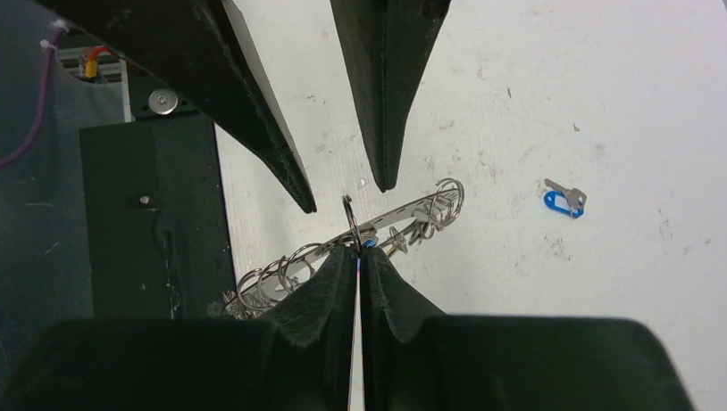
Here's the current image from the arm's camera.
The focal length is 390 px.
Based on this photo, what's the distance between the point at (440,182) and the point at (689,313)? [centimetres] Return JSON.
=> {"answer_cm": 32.3}
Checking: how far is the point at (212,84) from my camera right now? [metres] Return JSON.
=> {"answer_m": 0.085}
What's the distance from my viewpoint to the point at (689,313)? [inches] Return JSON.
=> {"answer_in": 17.2}
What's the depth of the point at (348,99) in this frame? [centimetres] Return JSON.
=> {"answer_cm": 44.1}
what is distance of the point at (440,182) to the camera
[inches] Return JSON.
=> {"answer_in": 17.0}
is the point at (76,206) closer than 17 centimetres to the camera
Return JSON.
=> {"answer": false}
